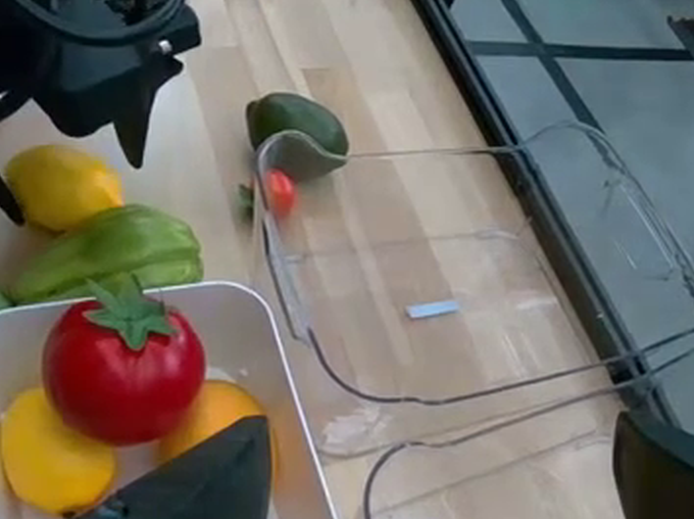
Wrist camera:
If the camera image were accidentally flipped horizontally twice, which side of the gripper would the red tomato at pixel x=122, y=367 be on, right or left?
left
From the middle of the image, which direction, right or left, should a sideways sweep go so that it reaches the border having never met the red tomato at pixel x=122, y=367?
right
